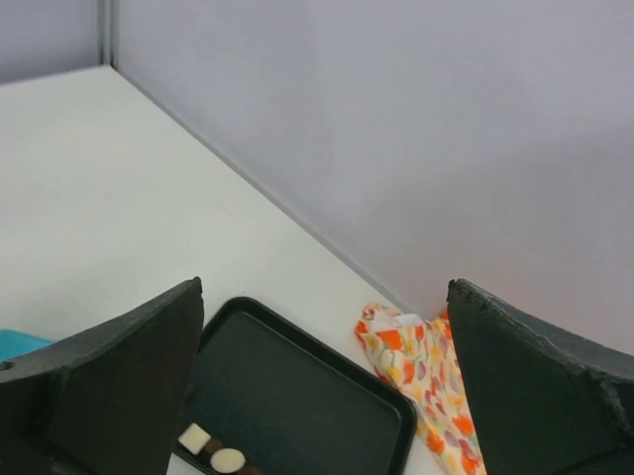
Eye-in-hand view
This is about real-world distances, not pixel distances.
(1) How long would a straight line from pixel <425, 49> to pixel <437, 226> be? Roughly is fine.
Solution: 28 cm
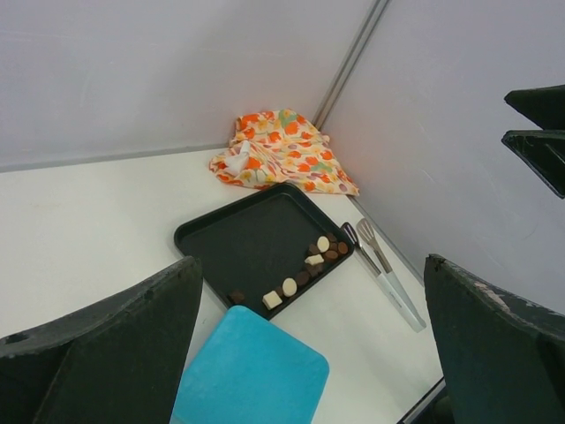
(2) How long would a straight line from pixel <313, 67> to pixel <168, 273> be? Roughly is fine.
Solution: 94 cm
